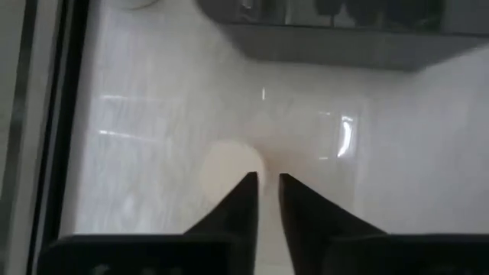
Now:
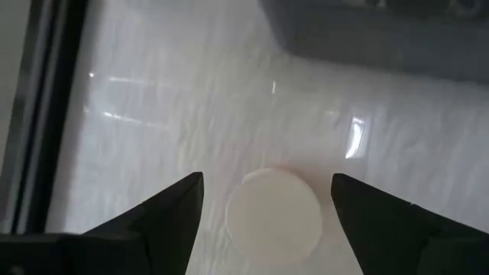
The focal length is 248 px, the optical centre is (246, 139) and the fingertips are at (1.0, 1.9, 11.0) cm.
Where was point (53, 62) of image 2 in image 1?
[60, 85]
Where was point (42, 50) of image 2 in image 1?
[50, 75]
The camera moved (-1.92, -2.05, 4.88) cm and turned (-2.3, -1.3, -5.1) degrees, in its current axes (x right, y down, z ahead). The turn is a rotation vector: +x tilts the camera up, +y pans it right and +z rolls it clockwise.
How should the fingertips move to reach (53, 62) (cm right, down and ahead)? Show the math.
Match in image 1: (60, 85)
Lens distortion: small, but the shift is too small to rely on once the turn is undone
Depth by eye ≈ 20.2 cm
Right of the camera ≈ -15.9 cm
Down from the camera ≈ -6.4 cm
Offset = (right, down, depth) - fingertips = (-15.9, -6.4, 20.2) - (1.0, 1.9, 11.0) = (-16.9, -8.3, 9.2) cm
Is that point where the fingertips would close? no
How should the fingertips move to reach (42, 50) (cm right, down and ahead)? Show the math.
Match in image 1: (50, 75)
Lens distortion: small, but the shift is too small to rely on once the turn is undone
Depth by eye ≈ 20.4 cm
Right of the camera ≈ -17.0 cm
Down from the camera ≈ -7.5 cm
Offset = (right, down, depth) - fingertips = (-17.0, -7.5, 20.4) - (1.0, 1.9, 11.0) = (-18.0, -9.4, 9.4) cm
Is that point where the fingertips would close? no
